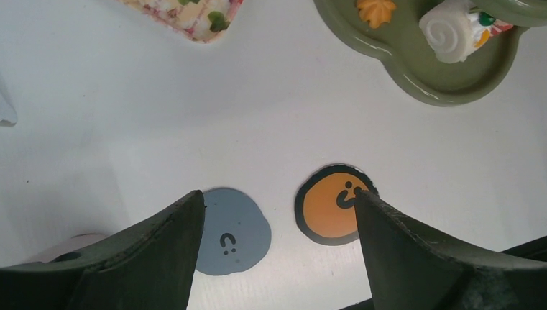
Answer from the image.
Would you say the surface at <27, 178> lies more than 20cm from where the camera is? True or false?

True

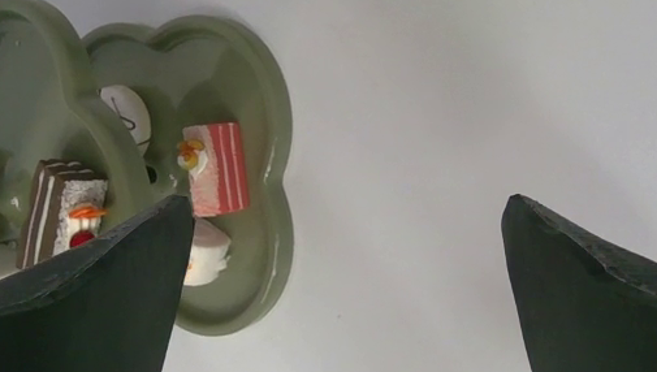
Would you say the surface at <134, 91> lies more than 110cm from where the camera is? True or false?

False

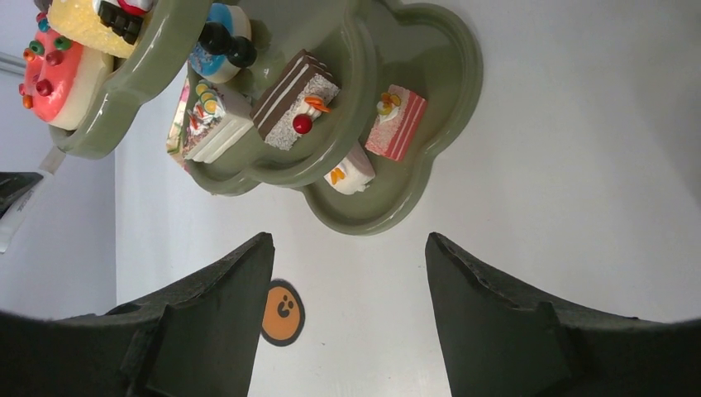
Would you say the surface at <404, 31> lies more than 60cm from where the camera is? True or false?

False

